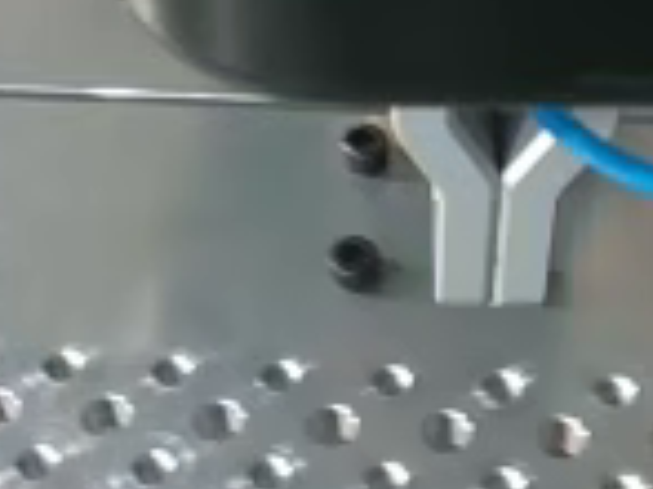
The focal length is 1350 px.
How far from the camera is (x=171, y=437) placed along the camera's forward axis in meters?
0.238

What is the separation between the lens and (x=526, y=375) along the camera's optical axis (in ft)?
0.794

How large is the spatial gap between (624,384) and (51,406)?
0.336 ft

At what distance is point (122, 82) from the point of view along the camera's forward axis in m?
0.296

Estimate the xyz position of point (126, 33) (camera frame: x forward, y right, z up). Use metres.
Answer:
(0.306, -0.045, 0.048)

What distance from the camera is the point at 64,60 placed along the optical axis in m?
0.302

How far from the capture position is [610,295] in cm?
25.2

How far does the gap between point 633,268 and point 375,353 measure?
5.3 centimetres

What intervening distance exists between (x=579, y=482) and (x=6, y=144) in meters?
0.138

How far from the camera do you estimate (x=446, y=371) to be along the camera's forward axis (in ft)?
0.799

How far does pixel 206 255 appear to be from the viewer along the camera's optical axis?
264mm

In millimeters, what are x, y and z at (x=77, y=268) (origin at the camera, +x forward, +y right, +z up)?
(263, -48, -5)

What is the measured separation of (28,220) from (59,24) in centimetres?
5.8

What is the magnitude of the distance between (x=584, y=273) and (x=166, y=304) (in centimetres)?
8.0

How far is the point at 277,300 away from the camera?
25.6cm

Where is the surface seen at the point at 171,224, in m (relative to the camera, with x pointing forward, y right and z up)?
(0.269, -0.031, 0.004)

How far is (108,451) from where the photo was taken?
0.777 feet

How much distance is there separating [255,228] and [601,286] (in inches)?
2.70
